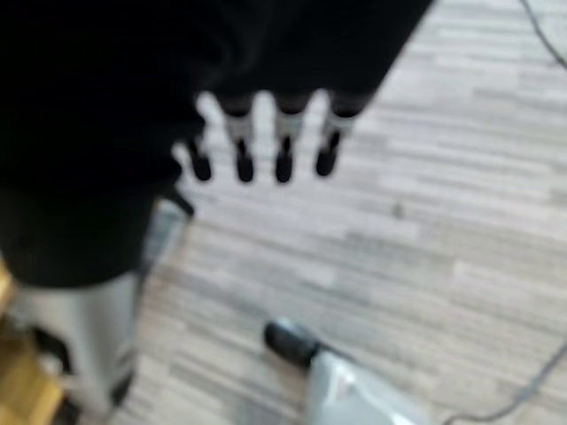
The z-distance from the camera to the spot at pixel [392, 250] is 513 mm.
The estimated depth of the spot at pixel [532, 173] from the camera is 517 mm.
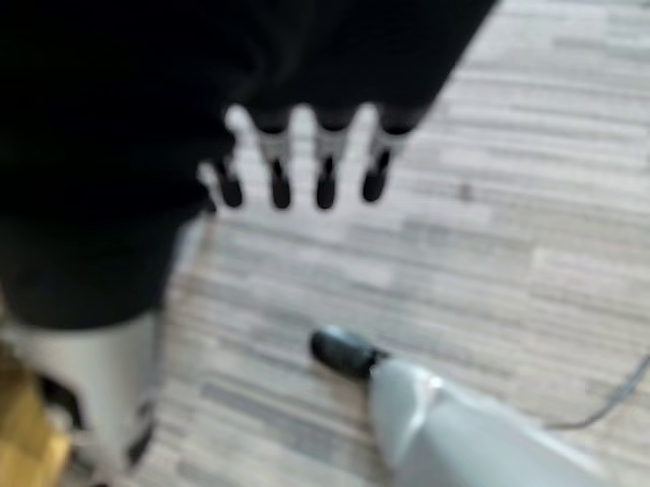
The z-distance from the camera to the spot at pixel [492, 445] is 180 mm.
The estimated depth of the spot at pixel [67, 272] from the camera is 51 mm.
